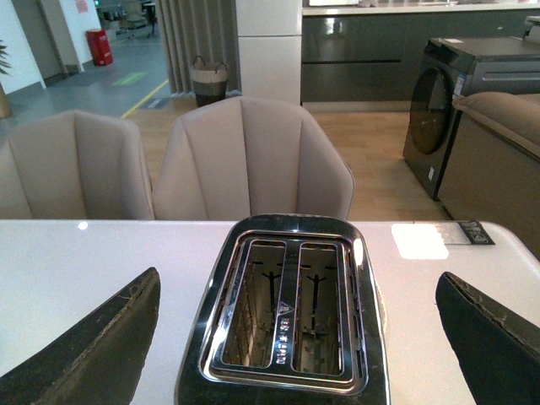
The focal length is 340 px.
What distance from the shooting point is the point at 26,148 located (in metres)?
0.812

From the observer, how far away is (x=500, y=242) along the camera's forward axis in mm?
638

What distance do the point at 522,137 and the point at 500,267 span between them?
956 mm

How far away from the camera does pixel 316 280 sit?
1.214 feet

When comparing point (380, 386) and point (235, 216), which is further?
point (235, 216)

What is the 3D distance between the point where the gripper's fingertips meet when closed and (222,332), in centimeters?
18.3

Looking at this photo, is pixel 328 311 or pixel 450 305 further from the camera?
pixel 328 311

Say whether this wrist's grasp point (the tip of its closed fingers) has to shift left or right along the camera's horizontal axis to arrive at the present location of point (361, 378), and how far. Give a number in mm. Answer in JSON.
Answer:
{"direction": "right", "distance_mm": 54}

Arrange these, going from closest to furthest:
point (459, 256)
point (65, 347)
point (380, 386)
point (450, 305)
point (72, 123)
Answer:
point (65, 347), point (450, 305), point (380, 386), point (459, 256), point (72, 123)

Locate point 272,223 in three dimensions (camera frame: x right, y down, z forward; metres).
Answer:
(0.002, 0.019, 0.371)

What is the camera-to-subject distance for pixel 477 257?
0.606 meters

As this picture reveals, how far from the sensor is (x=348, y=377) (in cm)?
22.5

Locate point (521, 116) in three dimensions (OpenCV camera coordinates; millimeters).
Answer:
(987, -354, 1304)

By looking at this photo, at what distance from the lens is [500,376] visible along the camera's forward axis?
7.6cm

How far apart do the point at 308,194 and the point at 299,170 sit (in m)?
0.068

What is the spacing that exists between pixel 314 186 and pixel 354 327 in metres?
0.631

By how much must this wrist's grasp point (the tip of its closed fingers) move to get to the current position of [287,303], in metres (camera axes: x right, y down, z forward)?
(0.006, 0.058, 0.178)

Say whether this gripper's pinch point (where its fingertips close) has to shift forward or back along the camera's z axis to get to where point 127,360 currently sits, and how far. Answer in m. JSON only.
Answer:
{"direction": "back", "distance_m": 0.019}

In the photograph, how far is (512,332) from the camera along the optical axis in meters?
0.073

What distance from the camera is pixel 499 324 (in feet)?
0.248

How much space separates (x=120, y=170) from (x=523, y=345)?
0.832 m

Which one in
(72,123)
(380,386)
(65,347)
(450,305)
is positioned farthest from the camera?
(72,123)

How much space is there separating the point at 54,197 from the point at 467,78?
1.845 metres

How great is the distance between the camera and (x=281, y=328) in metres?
0.257

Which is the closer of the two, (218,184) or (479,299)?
(479,299)

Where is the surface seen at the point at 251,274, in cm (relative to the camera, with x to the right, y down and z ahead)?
(-1.9, 7.2, 35.2)

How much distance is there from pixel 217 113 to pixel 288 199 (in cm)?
28.9
